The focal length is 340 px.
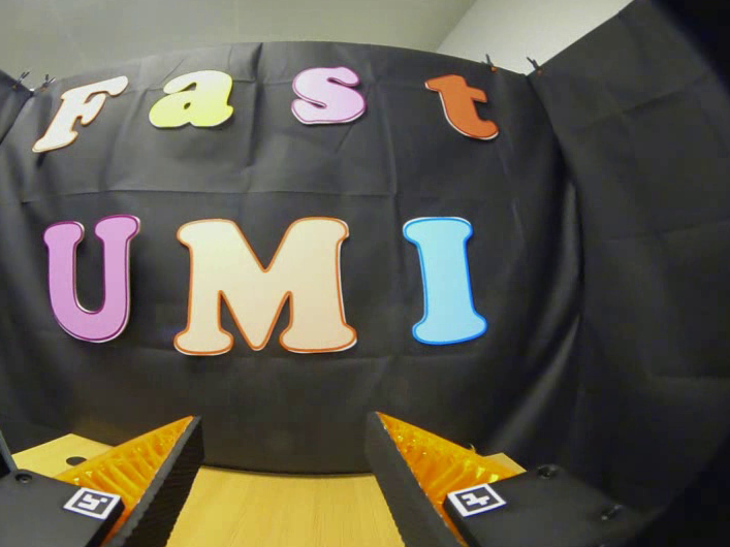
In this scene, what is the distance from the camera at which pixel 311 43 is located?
2.621ft

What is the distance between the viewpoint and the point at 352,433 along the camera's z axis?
0.61 metres

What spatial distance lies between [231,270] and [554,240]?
0.81m

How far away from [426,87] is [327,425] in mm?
1025

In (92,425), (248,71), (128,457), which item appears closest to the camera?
(128,457)

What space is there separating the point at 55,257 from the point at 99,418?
438mm

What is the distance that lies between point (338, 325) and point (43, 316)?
673 mm

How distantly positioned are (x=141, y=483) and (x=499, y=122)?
1.09m

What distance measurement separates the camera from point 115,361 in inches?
20.26

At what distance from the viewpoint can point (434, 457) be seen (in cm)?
11.0

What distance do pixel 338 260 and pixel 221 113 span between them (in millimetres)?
513

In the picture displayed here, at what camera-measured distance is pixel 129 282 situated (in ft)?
1.75

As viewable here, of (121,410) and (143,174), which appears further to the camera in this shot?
(143,174)

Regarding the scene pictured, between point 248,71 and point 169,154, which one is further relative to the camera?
point 248,71

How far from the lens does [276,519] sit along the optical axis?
420 mm

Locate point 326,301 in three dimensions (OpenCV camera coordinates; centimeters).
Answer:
(-7.5, 6.4, 65.2)

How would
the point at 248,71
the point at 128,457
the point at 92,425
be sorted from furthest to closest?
the point at 248,71 → the point at 92,425 → the point at 128,457

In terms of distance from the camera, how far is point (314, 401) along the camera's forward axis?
0.61 m

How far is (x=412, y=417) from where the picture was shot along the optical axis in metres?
0.65

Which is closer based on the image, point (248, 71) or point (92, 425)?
point (92, 425)

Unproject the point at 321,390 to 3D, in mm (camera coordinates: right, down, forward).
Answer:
(-77, 264, 617)

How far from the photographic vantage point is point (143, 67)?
0.67m

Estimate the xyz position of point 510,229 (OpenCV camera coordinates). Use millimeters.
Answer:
(371, -121, 771)
